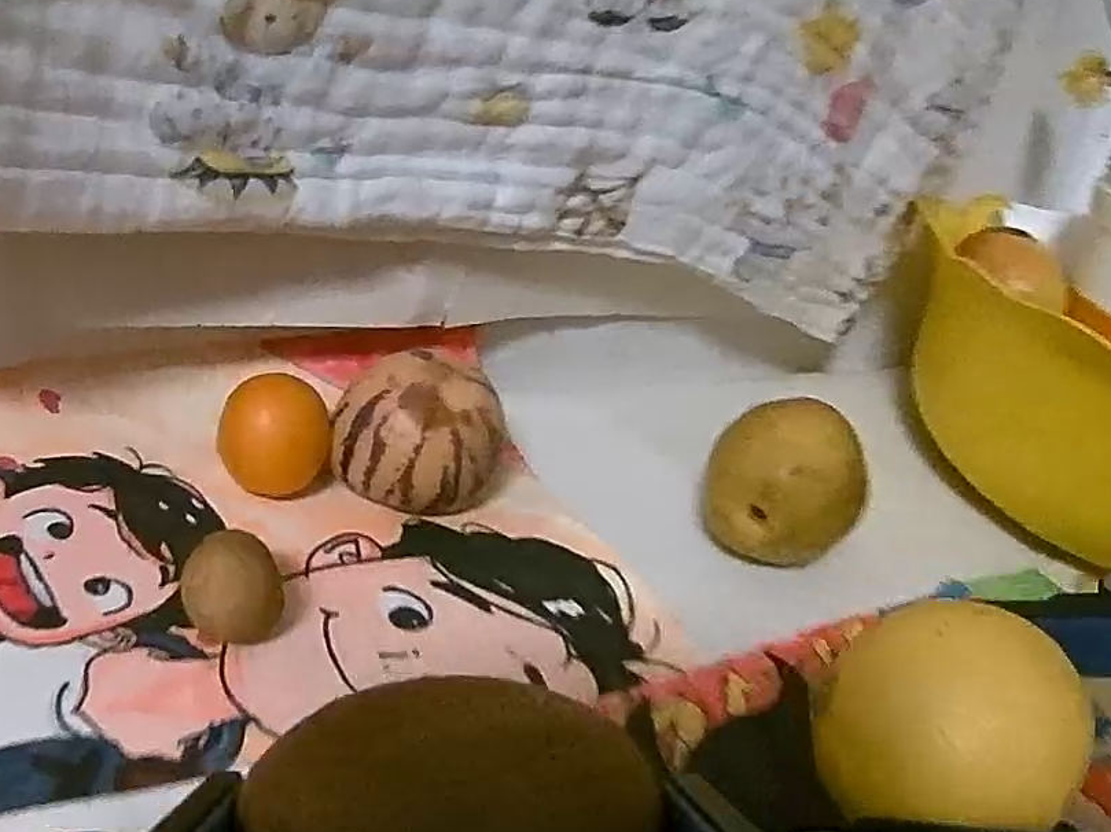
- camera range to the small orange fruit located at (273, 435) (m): 0.29
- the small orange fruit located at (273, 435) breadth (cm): 3
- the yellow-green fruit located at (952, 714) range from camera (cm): 17
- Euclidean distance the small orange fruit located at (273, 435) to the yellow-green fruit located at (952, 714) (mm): 195
